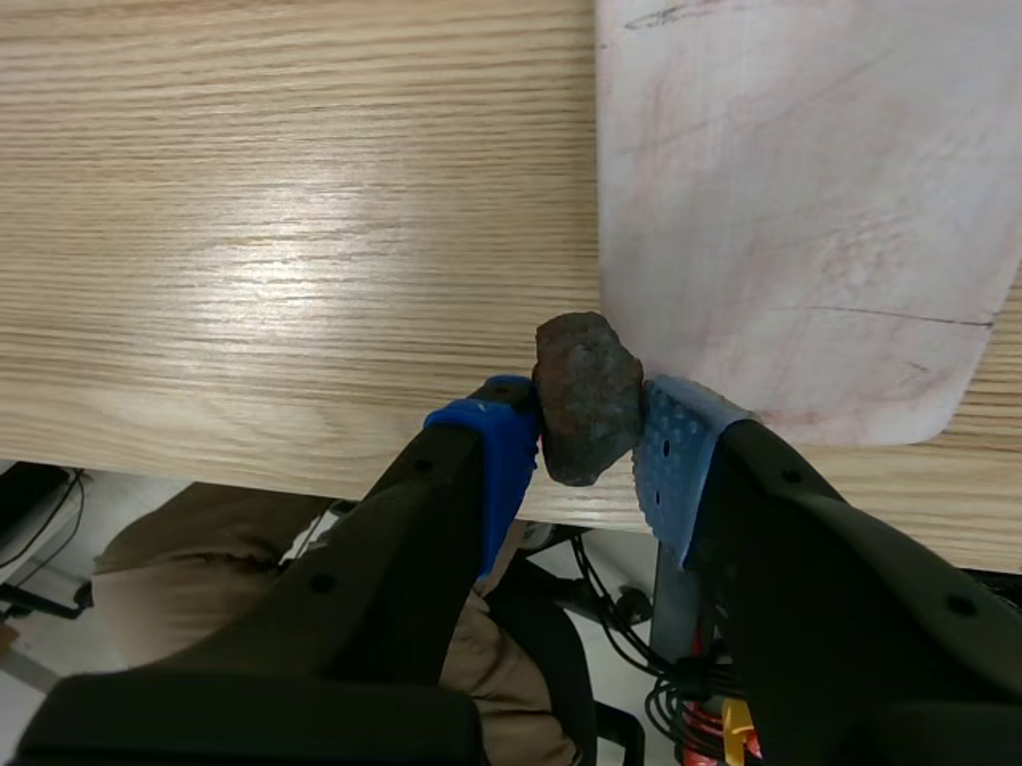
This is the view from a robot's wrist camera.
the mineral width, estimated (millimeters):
22
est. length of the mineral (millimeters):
34
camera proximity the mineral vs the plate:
plate
